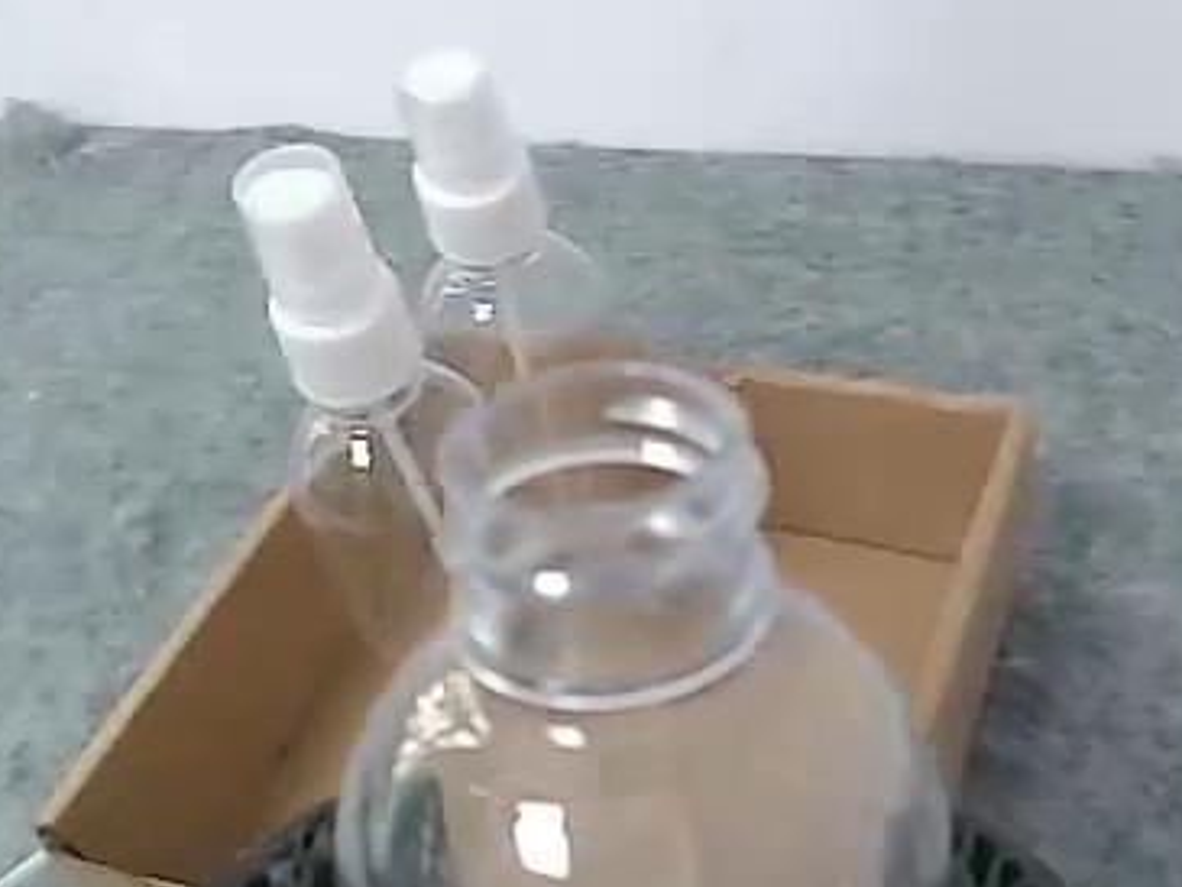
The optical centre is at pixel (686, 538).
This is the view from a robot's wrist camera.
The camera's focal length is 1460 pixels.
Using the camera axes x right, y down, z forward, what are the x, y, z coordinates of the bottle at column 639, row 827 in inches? -0.1, 0.8, 4.1
